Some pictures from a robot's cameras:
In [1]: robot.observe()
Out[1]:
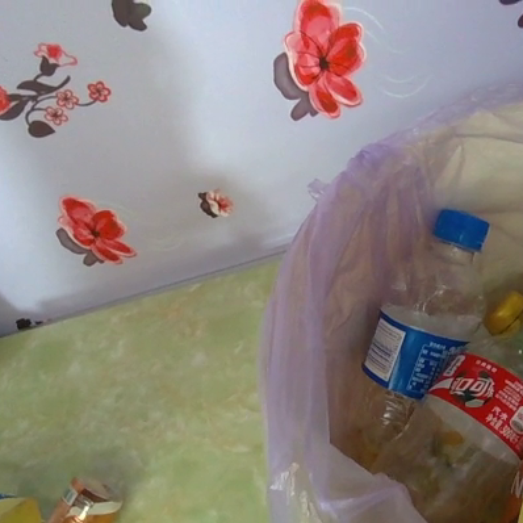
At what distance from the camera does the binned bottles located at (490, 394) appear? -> 26.2 centimetres
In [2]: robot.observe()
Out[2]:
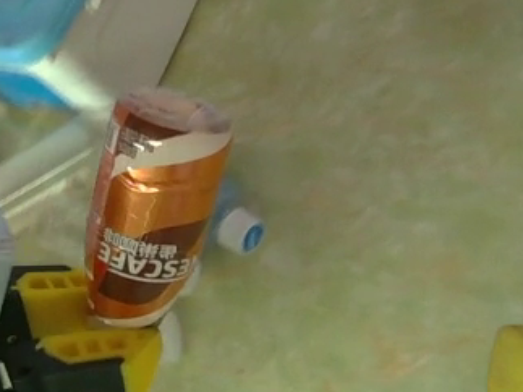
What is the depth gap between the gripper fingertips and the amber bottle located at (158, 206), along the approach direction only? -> 16.4 centimetres
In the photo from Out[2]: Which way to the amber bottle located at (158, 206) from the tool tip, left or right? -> left
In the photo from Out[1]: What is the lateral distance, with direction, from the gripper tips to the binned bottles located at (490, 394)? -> right 11.1 centimetres
